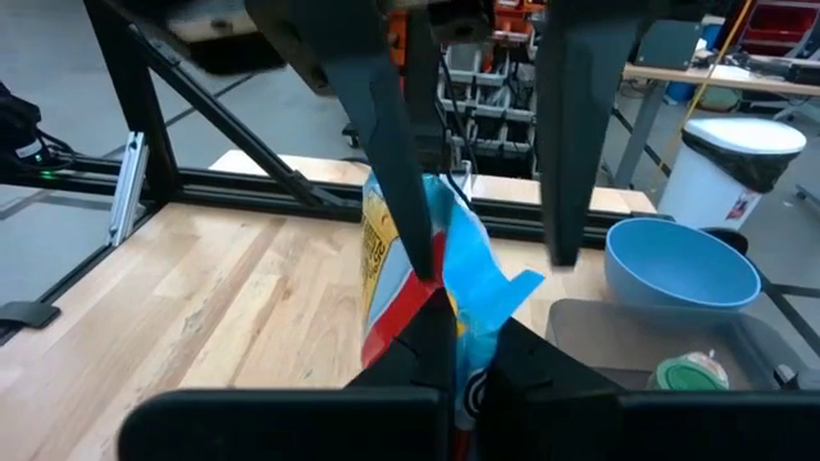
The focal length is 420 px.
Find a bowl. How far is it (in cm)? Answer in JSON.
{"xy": [670, 266], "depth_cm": 49.0}
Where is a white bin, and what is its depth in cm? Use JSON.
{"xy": [707, 200], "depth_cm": 178.1}
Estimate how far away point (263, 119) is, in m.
2.985
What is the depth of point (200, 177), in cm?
62.8
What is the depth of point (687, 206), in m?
1.849
